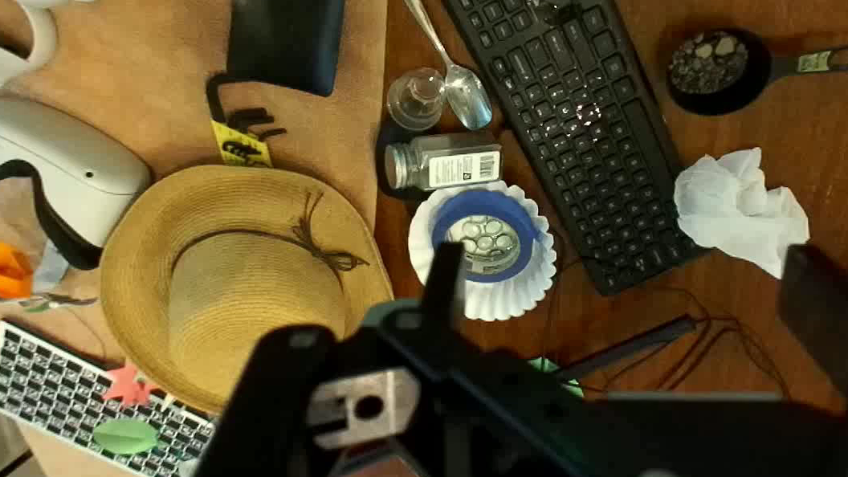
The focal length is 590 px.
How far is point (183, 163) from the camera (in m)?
0.644
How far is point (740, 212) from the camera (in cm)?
59.5
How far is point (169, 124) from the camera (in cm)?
62.6
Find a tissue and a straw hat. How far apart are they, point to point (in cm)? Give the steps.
Tissue: at (739, 219), depth ≈ 59.0 cm
Straw hat: at (242, 255), depth ≈ 58.4 cm
Difference across the image ≈ 49.5 cm
Depth difference = 59.0 − 58.4 = 0.6 cm
Distance = √(difference across the image² + depth difference²) = √(49.5² + 0.6²) = 49.5 cm
